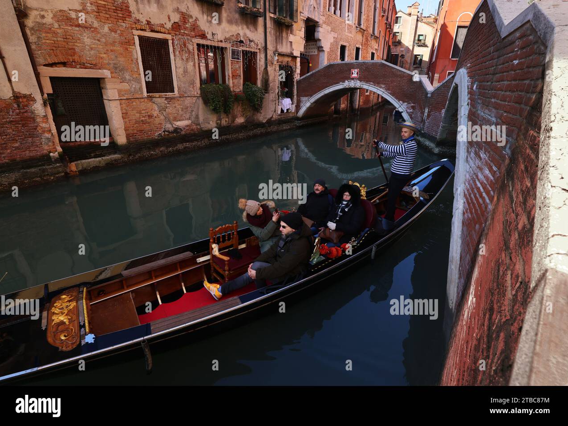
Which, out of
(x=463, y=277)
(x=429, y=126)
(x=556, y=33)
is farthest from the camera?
(x=429, y=126)

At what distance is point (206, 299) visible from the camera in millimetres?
2778

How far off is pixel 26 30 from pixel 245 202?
5732mm

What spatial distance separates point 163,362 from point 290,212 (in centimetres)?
162

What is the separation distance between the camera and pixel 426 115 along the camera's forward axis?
998 centimetres

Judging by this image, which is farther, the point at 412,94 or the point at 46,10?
the point at 412,94

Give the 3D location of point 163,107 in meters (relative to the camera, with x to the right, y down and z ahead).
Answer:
(-3.11, -2.71, 7.75)

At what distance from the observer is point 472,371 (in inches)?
50.4

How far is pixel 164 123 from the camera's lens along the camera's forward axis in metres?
7.91

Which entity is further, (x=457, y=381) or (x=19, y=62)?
(x=19, y=62)

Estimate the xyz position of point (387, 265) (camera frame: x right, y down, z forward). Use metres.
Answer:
(1.33, 0.68, 3.88)

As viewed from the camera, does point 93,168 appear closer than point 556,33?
No

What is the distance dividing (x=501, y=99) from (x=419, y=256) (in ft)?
7.83

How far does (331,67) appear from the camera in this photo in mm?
11625

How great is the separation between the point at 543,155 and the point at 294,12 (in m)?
11.9

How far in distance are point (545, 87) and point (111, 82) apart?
7660 millimetres

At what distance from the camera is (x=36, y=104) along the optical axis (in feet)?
18.2

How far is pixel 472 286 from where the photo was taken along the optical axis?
1.76 meters

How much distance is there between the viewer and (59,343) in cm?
204

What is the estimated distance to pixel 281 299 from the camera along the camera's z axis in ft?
9.24

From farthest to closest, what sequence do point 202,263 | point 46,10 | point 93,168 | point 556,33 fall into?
point 93,168 > point 46,10 > point 202,263 > point 556,33

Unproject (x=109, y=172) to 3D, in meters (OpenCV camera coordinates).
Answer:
(-3.93, -0.92, 6.77)

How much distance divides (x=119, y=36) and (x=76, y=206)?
13.1ft
